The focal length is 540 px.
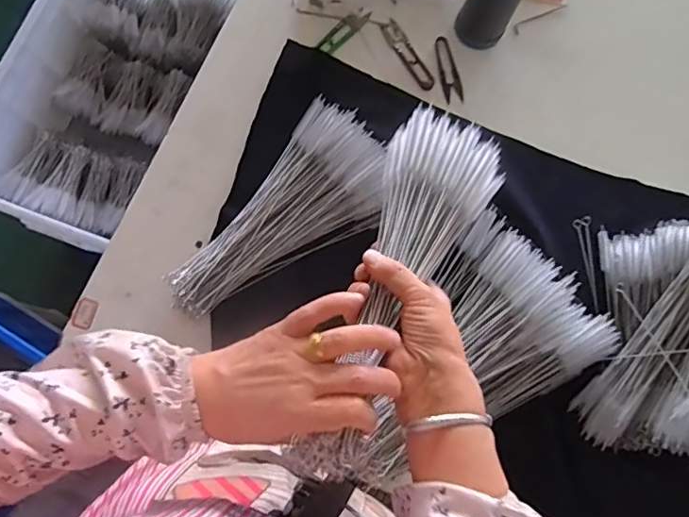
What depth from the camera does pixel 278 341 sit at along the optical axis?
0.366 m

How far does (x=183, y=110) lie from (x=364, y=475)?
51.6 centimetres

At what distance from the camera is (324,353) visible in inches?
13.88

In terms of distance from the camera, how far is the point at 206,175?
69.5 cm

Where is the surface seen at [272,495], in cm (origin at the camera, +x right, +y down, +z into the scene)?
(-5.9, 19.2, 43.6)

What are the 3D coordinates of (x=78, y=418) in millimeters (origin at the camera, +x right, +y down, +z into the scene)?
(-167, 100, 335)

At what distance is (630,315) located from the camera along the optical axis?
67.4 cm

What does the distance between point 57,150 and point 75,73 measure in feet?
0.572

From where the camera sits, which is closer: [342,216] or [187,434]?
[187,434]

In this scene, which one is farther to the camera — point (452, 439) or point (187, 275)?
point (187, 275)

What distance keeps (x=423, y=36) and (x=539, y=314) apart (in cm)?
41.4

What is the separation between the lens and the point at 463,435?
364mm

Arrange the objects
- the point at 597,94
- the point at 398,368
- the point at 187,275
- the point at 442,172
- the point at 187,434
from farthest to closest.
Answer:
the point at 597,94, the point at 187,275, the point at 442,172, the point at 398,368, the point at 187,434

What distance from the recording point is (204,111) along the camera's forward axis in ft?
2.318

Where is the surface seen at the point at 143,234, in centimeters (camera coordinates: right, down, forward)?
(-25.9, -3.1, 68.6)

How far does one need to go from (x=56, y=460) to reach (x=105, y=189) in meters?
0.792

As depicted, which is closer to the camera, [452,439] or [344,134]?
[452,439]

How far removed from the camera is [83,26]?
1.040 m

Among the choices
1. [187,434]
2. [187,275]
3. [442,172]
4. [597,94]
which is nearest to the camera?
[187,434]

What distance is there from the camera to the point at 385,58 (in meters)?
0.746

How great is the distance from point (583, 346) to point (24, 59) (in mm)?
1025

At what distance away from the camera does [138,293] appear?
0.669 metres

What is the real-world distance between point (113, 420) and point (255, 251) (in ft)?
1.115
